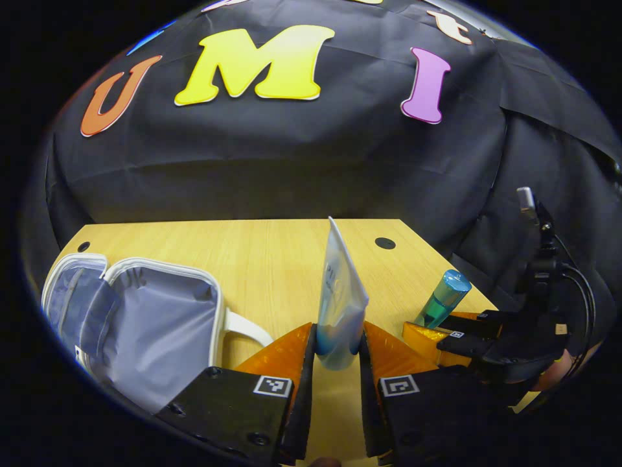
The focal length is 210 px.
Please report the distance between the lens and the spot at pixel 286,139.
40.3 cm
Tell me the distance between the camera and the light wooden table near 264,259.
38.7 cm
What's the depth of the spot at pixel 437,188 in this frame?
53.7 cm
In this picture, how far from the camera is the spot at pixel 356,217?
55.5 cm
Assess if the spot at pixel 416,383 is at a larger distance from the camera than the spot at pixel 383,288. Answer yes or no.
No
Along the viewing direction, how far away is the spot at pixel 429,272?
37.3 cm
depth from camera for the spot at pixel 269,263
37.9 cm
